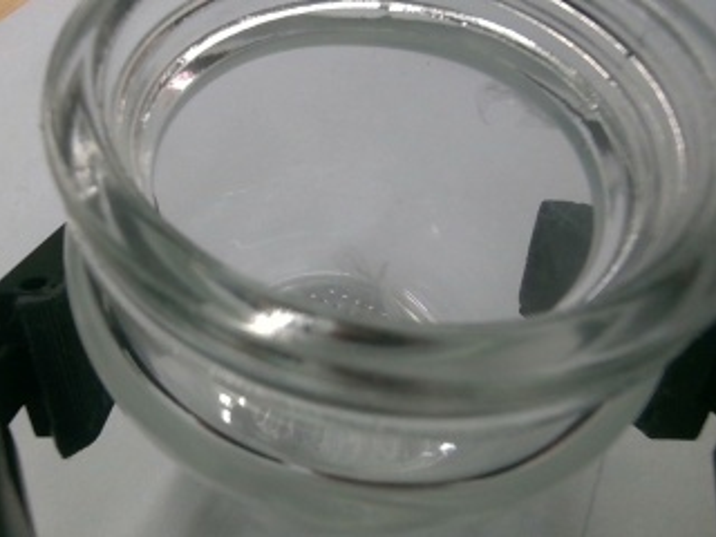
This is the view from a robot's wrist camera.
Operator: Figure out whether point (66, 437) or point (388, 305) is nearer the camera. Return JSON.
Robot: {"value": "point (66, 437)"}
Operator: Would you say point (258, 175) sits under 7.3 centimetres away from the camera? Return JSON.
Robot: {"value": false}
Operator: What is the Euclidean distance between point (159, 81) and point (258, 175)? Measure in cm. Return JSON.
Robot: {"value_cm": 4.5}
